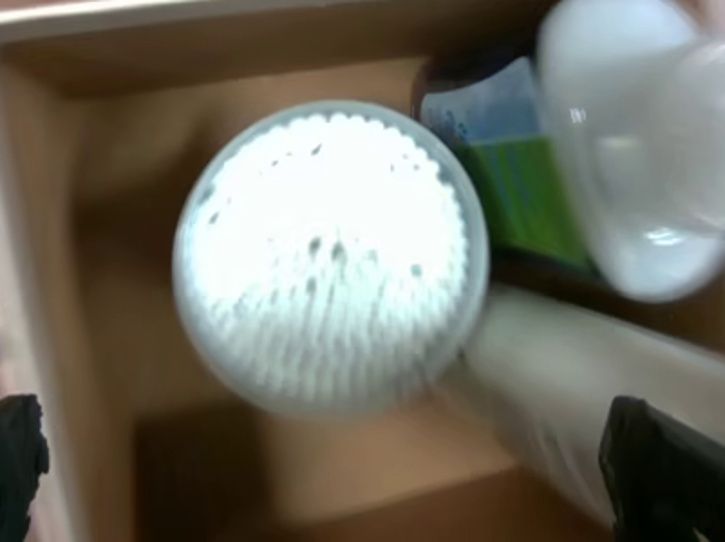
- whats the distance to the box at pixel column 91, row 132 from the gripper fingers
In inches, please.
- That's about 6.1 inches.
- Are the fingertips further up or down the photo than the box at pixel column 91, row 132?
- The fingertips are further down in the photo.
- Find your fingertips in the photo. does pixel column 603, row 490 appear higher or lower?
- Pixel column 603, row 490 is lower in the photo.
